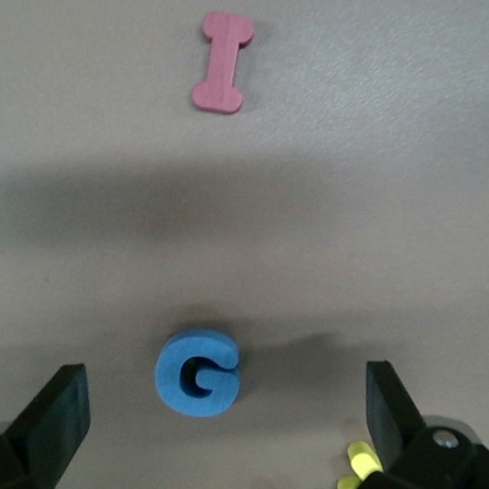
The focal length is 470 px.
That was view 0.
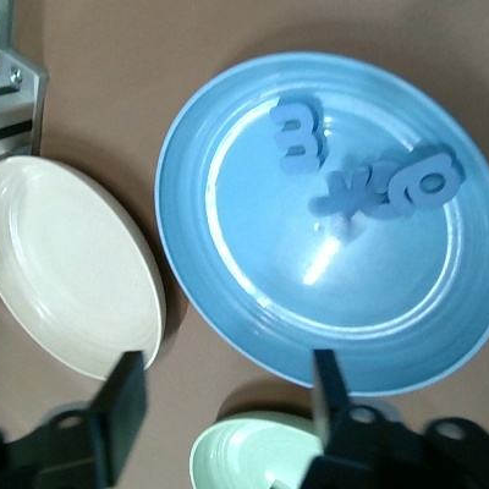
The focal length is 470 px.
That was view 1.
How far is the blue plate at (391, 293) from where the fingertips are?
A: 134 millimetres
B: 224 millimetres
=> A
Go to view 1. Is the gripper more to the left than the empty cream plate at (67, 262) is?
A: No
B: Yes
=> A
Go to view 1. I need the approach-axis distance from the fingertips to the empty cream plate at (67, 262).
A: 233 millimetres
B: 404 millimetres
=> A
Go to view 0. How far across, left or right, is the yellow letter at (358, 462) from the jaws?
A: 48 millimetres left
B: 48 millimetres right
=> B
